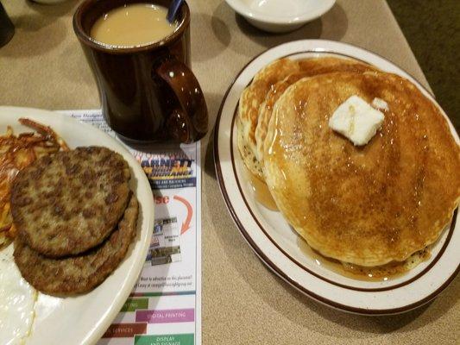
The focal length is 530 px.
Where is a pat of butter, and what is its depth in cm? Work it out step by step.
Location: (356, 120)
Edge pixels: (332, 114), (379, 127)
Apparent size = sqrt((379 - 332)^2 + (127 - 114)^2) = 49 px
Actual size ≈ 3.4 cm
Depth = focal length * actual size / apparent size = 530 * 3.4 / 49 = 36.8 cm
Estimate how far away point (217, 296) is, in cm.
36.7
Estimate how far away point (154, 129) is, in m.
0.399
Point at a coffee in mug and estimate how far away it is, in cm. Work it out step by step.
Location: (133, 25)
Edge pixels: (91, 30), (176, 21)
Apparent size = sqrt((176 - 91)^2 + (30 - 21)^2) = 85 px
Actual size ≈ 6.1 cm
Depth = focal length * actual size / apparent size = 530 * 6.1 / 85 = 38.0 cm
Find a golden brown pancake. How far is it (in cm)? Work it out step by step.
Location: (292, 78)
Edge pixels: (255, 133), (348, 59)
Apparent size = sqrt((348 - 255)^2 + (133 - 59)^2) = 119 px
Actual size ≈ 9.9 cm
Depth = focal length * actual size / apparent size = 530 * 9.9 / 119 = 44.1 cm
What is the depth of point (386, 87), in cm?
40.1
